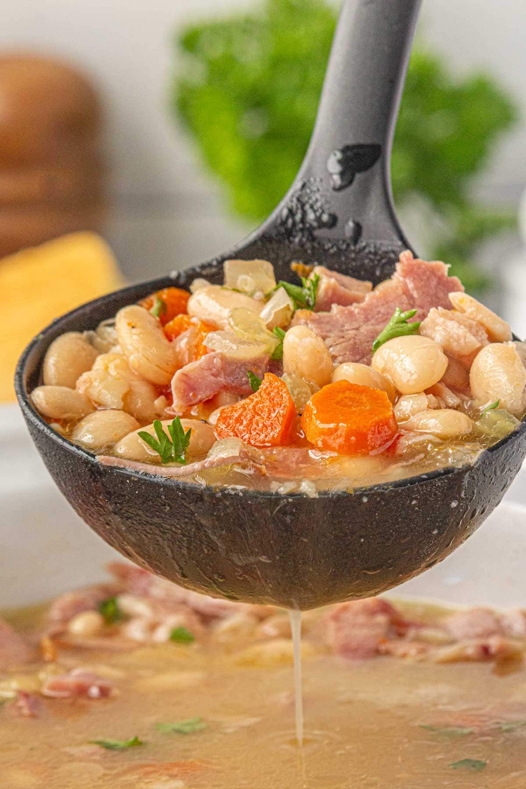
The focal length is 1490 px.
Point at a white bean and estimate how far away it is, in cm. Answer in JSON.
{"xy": [151, 456], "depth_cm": 27.5}
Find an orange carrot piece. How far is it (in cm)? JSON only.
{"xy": [349, 419], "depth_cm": 26.3}
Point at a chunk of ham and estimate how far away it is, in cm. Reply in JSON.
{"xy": [381, 307], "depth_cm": 31.0}
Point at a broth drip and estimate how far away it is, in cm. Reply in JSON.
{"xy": [296, 670], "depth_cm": 32.7}
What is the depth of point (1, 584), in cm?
39.6
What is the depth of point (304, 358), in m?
0.285
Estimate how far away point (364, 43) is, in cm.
32.7
